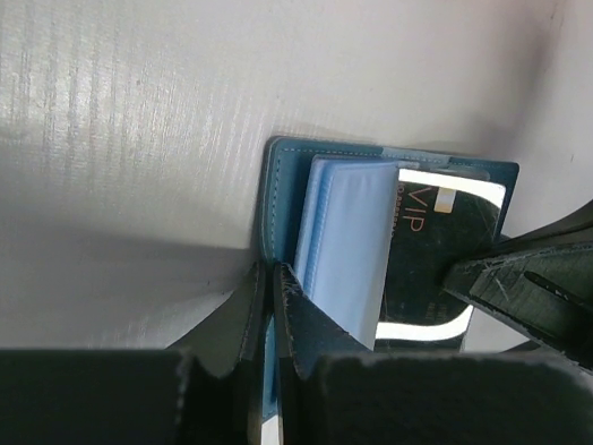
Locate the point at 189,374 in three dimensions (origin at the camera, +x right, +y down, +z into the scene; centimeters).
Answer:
(-0.8, 1.2, 3.5)

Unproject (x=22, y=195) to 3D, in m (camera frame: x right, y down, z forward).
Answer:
(-0.059, -0.006, 0.092)

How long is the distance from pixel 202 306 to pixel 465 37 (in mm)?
160

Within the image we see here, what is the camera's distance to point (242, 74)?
12.3 centimetres

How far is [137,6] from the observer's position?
0.10 metres

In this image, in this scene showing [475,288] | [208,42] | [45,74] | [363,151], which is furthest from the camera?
[475,288]

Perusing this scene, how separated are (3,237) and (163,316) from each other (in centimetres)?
5.0

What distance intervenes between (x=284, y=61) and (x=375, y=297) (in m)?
0.10

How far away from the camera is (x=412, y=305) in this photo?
0.20m

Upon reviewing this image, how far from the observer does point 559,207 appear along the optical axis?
37.1 cm

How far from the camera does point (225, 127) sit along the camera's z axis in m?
0.12

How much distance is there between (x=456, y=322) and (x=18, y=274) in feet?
0.60

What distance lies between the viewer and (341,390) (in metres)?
0.03

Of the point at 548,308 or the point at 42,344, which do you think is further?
the point at 548,308

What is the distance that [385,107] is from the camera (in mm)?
172

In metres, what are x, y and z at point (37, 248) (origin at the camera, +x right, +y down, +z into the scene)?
(-0.059, 0.006, 0.098)

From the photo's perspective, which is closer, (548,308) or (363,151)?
(363,151)

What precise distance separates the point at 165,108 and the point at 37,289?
5.3cm

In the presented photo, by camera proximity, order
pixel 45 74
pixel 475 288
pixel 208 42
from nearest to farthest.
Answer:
pixel 45 74 → pixel 208 42 → pixel 475 288

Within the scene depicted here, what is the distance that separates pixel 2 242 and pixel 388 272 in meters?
0.14

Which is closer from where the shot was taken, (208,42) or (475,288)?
(208,42)

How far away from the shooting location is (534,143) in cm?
29.0

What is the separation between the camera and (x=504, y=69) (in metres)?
0.23
